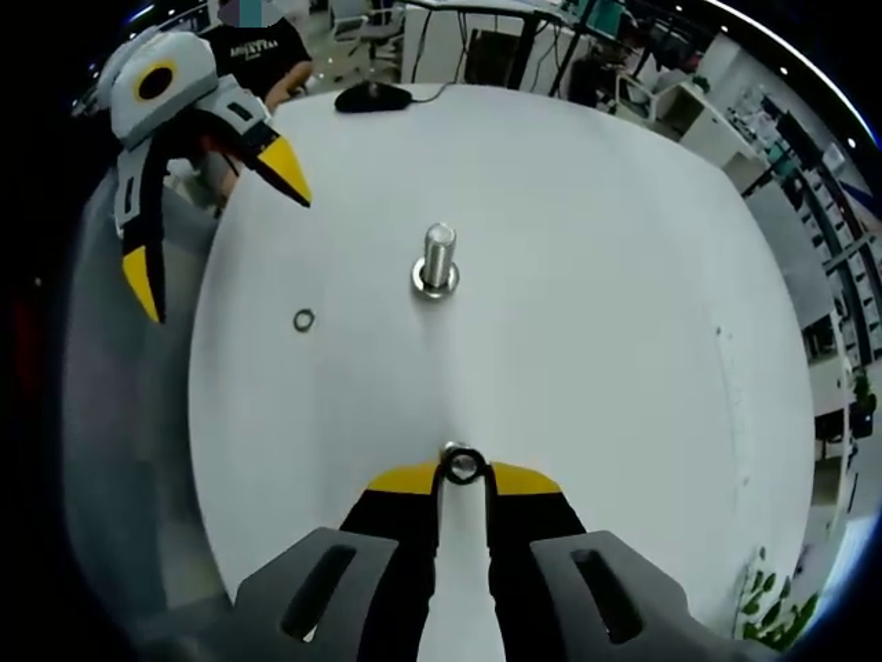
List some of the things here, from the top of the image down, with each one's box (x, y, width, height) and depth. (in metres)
- black computer mouse: [335, 81, 78, 32], 0.286 m
- metal washer: [412, 257, 47, 42], 0.208 m

